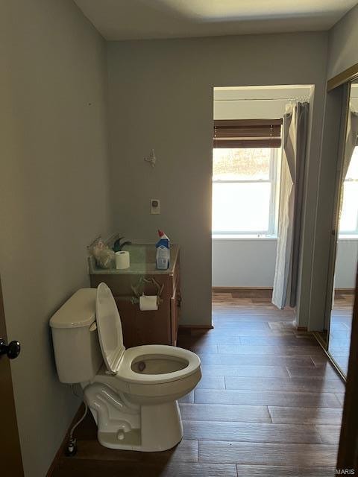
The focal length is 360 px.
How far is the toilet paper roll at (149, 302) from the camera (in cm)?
236.3
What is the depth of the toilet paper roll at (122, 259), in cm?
247.9
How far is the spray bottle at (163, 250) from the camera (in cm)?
244.7
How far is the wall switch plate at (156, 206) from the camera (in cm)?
310.5
